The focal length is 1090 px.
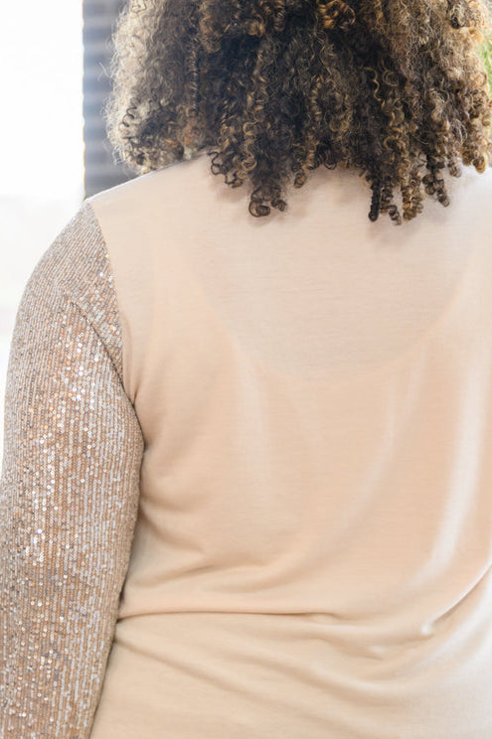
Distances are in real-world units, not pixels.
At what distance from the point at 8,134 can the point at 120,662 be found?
11.1 ft

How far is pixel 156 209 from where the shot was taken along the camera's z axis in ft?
2.61

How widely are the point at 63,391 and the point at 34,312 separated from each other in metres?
0.07

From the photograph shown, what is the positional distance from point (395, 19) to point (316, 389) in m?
0.27

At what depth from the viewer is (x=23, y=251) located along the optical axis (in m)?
4.01

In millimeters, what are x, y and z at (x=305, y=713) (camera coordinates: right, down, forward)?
(41, 238, 740)

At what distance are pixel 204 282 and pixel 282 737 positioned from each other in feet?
1.06

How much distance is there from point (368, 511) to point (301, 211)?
0.22 meters

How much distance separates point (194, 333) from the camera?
76 centimetres

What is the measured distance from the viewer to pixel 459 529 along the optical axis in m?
0.79

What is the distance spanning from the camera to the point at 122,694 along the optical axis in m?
0.80

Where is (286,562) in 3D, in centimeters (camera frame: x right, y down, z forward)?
(3, 14, 76)

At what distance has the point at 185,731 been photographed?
0.76m

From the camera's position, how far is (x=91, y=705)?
32.6 inches

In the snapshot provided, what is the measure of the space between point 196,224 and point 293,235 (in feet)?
0.23

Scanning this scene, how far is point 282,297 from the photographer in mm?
765

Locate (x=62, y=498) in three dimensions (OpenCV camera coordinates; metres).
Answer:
(-0.14, 0.10, 0.81)

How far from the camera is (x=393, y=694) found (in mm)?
737
